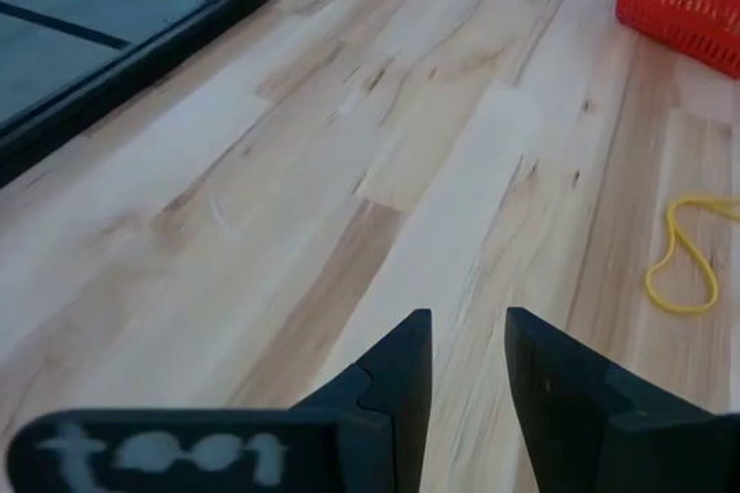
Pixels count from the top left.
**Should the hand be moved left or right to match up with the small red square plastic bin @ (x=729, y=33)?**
right

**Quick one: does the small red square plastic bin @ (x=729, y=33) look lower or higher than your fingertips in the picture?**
higher

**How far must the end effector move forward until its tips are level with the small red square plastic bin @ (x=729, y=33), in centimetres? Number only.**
27.8

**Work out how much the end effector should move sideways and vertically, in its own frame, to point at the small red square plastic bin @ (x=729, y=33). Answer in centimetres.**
right by 21.6, up by 9.8

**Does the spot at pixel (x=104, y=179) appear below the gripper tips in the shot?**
no

